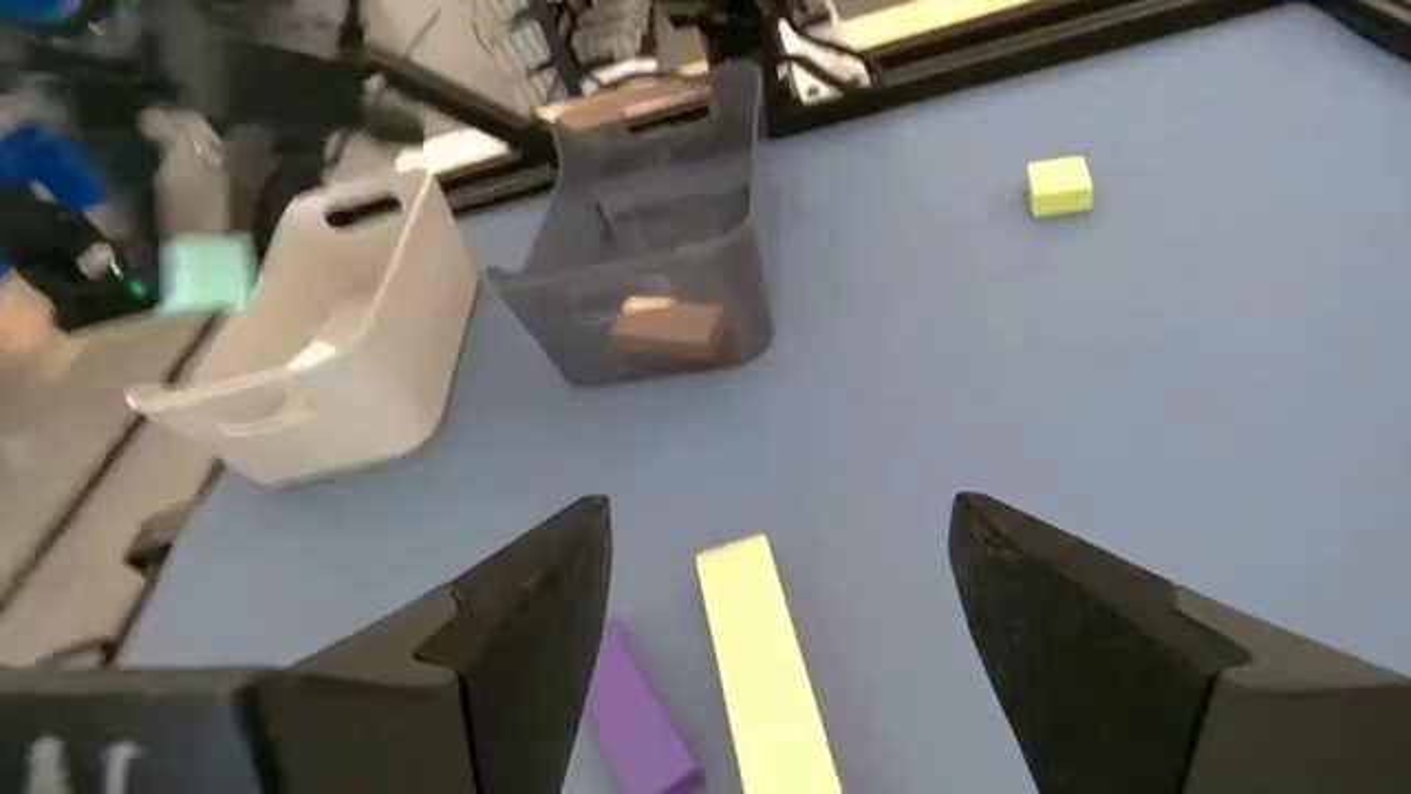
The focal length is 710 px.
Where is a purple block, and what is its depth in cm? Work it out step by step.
Pixel: (638, 711)
Opposite edges: (597, 734), (657, 701)
Size in pixels = √((657 − 597)² + (734 − 701)²) = 68 px
Real size ≈ 2.3 cm
Distance = focal length × real size / size in pixels = 710 × 2.3 / 68 = 24.0 cm
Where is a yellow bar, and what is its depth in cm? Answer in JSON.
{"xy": [766, 660], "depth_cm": 24.3}
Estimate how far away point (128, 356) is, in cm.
245.0
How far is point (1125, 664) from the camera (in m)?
0.07
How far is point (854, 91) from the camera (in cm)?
50.1
